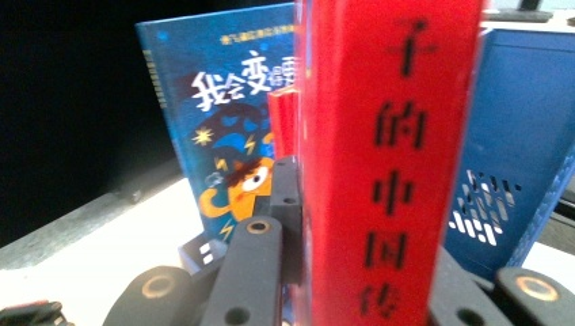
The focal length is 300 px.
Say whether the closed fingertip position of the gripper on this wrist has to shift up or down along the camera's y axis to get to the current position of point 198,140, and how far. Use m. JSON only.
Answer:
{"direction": "up", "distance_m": 0.026}

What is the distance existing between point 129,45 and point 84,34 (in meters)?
0.106

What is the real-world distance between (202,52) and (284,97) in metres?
0.092

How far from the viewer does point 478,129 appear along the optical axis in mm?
291

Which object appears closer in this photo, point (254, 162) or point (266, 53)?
point (266, 53)

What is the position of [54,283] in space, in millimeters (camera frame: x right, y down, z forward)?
(-299, 155, 377)

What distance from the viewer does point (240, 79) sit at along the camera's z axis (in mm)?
273

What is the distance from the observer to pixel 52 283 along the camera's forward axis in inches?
14.84

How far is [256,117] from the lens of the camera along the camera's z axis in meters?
0.298

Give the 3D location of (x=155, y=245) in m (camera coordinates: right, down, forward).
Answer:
(-0.190, 0.119, 0.423)

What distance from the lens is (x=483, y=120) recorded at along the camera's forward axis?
284 mm

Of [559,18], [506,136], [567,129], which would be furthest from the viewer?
[559,18]

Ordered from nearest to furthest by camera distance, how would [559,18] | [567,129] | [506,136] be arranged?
[567,129], [506,136], [559,18]

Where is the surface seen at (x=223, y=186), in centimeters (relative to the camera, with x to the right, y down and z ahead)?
(-6.4, 2.4, 29.6)

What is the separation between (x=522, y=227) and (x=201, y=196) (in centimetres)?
32.3

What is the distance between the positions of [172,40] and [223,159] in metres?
0.113

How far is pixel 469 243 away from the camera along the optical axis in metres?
0.346

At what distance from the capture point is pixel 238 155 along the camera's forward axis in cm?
29.7

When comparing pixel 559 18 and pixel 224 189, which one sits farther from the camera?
pixel 559 18

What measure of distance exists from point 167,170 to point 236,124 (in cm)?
89.0

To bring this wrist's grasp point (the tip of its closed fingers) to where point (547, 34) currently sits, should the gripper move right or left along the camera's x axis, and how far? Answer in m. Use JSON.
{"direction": "right", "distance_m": 0.198}

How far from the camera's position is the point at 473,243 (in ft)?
1.124

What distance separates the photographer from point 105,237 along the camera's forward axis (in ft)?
1.445

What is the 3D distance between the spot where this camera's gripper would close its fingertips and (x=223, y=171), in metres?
0.193

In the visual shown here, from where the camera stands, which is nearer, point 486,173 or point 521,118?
point 521,118

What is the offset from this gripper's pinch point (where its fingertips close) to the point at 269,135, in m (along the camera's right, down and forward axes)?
(-0.028, -0.036, 0.203)

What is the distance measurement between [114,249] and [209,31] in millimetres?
345
